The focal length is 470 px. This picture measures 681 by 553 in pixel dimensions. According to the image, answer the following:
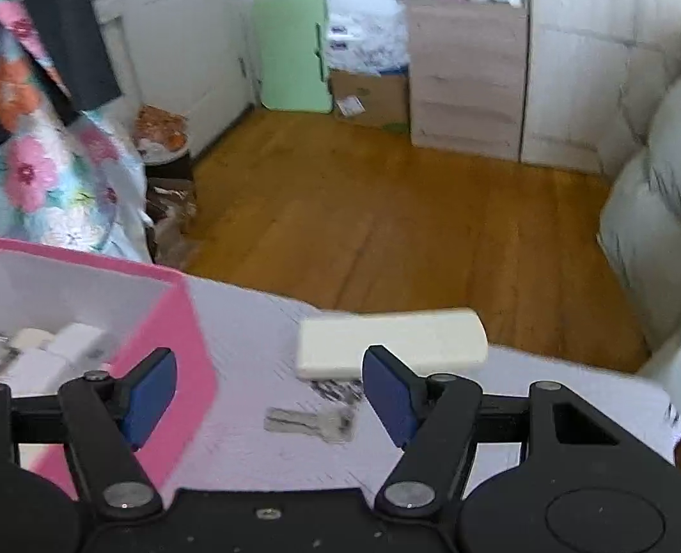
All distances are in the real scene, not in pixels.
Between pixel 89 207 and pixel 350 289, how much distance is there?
2.404ft

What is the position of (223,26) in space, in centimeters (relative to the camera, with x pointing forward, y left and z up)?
(198.2, 51.9, 117.9)

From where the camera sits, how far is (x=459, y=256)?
142.4 centimetres

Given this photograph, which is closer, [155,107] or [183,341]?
[183,341]

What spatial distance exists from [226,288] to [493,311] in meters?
0.98

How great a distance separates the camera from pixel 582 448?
69 mm

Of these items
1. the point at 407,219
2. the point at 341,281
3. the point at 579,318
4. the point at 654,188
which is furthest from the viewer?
the point at 407,219

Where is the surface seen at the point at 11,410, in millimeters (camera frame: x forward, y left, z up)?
(72, 61, -27)

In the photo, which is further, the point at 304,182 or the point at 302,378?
the point at 304,182

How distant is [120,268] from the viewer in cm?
28.8

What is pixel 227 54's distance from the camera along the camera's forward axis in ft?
6.80

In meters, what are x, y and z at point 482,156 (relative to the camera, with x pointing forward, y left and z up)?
(1.857, -0.591, 0.476)

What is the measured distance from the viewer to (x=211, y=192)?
5.871ft

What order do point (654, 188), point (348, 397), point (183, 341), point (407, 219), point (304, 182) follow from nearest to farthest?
1. point (183, 341)
2. point (348, 397)
3. point (654, 188)
4. point (407, 219)
5. point (304, 182)

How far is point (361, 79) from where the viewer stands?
1950mm

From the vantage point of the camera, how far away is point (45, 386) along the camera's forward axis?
0.28 meters

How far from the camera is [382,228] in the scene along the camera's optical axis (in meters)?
1.55

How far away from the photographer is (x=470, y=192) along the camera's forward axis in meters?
1.67

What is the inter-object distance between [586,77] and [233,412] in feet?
5.58

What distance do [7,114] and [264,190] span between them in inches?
41.76

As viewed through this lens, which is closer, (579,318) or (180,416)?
(180,416)

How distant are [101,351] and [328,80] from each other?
6.609 ft

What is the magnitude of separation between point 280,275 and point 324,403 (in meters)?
1.10
